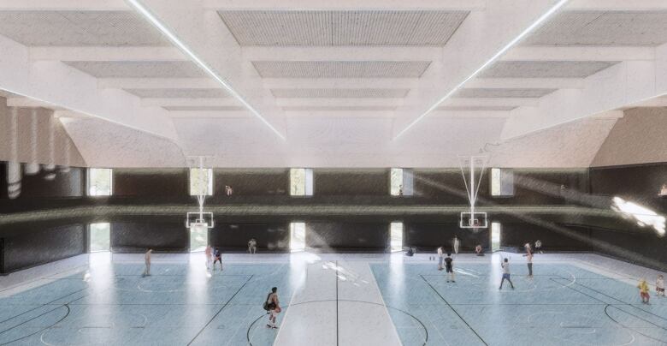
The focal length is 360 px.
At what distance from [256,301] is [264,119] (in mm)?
6491

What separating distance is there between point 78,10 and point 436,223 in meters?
20.5

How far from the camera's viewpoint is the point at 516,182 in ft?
76.7

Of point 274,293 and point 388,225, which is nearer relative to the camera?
point 274,293

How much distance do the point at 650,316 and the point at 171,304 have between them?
51.4 ft

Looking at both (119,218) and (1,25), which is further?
(119,218)

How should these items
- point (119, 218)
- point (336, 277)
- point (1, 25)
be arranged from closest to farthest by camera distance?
point (1, 25) → point (336, 277) → point (119, 218)

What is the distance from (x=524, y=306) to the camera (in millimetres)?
12578

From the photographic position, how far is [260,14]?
7.27 m

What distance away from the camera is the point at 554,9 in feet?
13.5

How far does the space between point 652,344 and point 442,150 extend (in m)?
13.1

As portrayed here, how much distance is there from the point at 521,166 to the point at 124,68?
2163cm

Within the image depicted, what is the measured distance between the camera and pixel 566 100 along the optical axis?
13.0 metres

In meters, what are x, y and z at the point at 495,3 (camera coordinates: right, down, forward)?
(2.64, -2.75, 5.93)

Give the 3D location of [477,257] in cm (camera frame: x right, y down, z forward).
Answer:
(870, 509, 2202)

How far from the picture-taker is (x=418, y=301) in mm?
13016

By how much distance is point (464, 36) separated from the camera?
734 centimetres

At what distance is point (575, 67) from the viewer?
10.9 metres

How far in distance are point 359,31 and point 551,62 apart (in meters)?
6.26

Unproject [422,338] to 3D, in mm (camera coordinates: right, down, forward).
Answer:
(2369, 4429, 9758)

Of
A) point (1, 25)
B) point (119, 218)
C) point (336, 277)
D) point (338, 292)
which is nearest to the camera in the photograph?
point (1, 25)

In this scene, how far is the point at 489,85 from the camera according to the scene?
11453 millimetres

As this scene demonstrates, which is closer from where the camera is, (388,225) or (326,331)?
(326,331)
